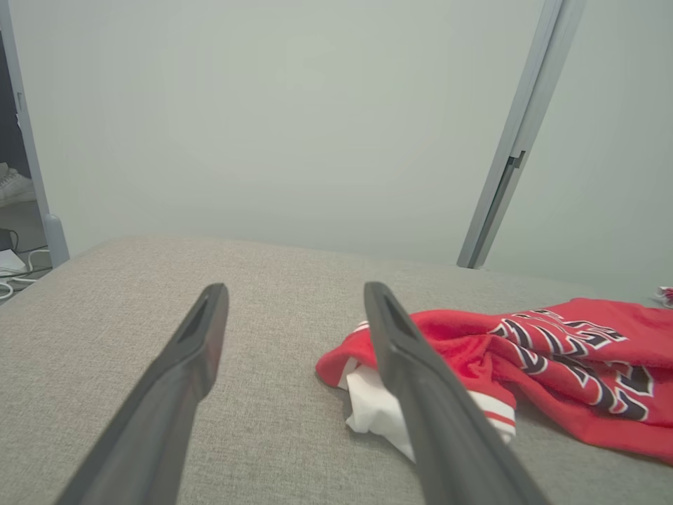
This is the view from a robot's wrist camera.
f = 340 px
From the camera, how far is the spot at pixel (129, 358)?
It's about 24.6 centimetres away.

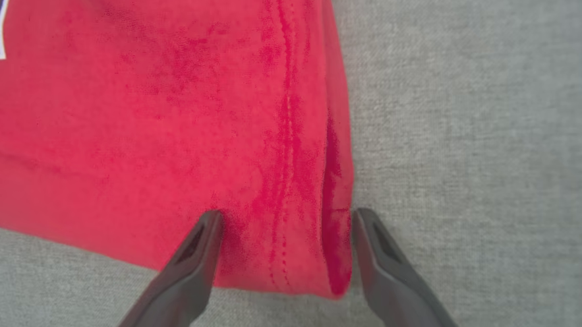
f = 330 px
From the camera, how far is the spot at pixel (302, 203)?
It's about 9.7 centimetres away.

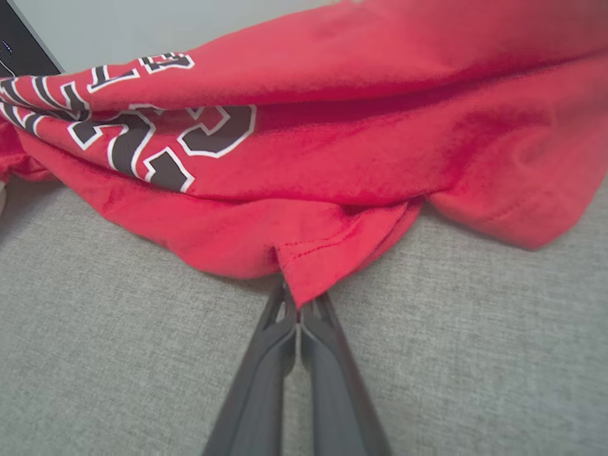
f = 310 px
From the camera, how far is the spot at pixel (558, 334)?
It's about 8.7 centimetres away.

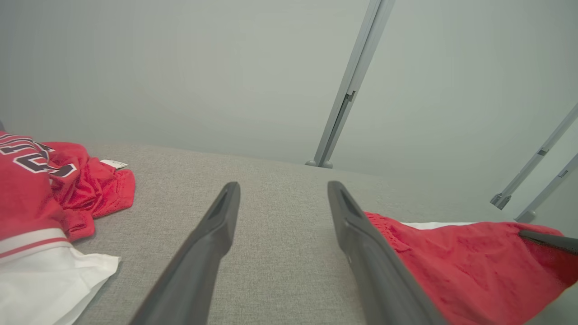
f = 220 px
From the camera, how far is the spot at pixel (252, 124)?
It's about 70.2 centimetres away.

